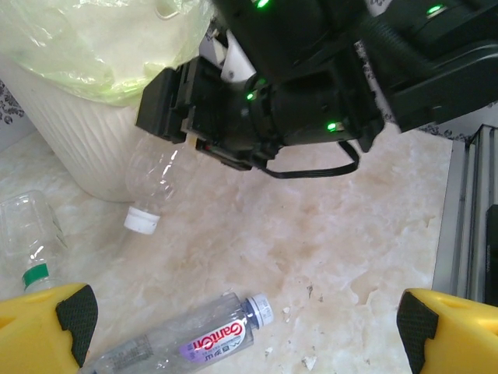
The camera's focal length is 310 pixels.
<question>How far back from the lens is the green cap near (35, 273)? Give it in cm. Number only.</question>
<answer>33.2</answer>
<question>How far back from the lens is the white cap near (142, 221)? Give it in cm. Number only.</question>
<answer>30.9</answer>
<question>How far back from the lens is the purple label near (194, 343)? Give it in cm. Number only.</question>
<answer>28.0</answer>
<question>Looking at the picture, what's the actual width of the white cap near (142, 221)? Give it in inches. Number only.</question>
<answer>0.9</answer>
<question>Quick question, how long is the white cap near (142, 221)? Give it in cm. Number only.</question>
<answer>3.1</answer>
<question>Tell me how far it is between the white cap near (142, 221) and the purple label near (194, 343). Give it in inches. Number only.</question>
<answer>5.0</answer>
